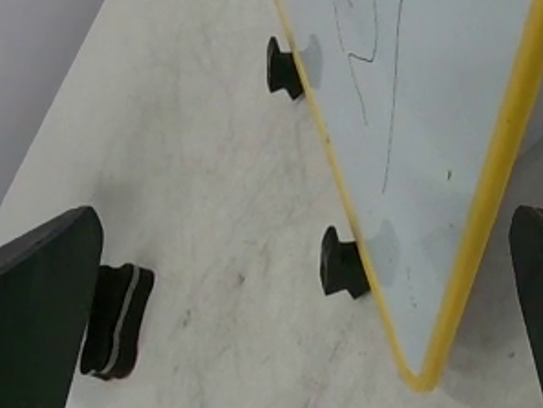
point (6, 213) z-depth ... 799 millimeters
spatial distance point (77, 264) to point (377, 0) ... 154 millimeters
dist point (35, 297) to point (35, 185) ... 670 millimeters
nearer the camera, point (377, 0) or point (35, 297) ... Point (35, 297)
